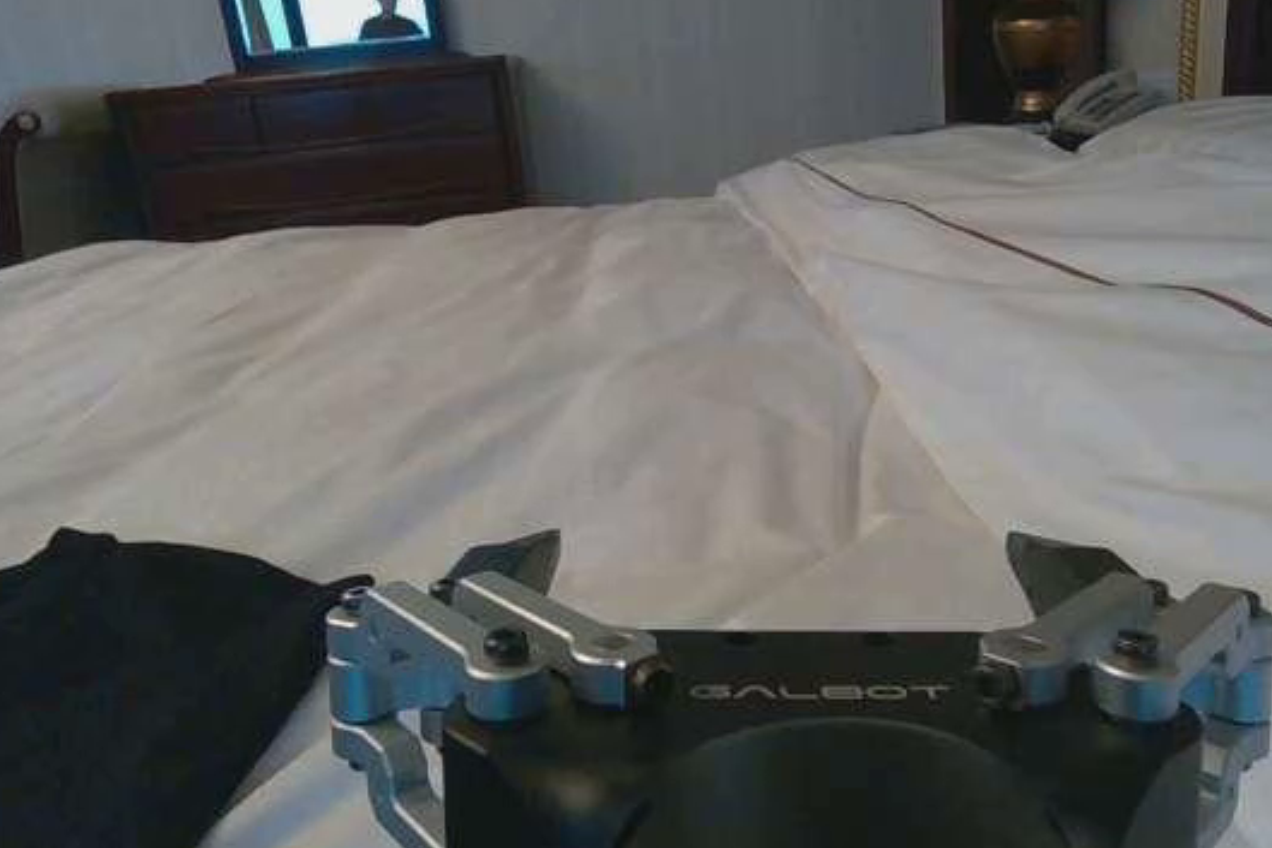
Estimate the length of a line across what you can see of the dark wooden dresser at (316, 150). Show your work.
Physical size ≈ 112.5 cm
Edges: (134, 166), (517, 133)
Size in the image = √((517 - 134)² + (166 - 133)²) = 384 px
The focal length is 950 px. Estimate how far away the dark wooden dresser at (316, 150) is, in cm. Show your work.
Distance = focal length × physical size / size in the image = 950 × 112.5 / 384 = 278.3 cm
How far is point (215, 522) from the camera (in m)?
0.525
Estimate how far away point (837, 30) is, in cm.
345.4
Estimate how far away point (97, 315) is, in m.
1.000
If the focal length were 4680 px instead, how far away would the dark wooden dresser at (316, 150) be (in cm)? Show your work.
Distance = focal length × physical size / size in the image = 4680 × 112.5 / 384 = 1371.1 cm
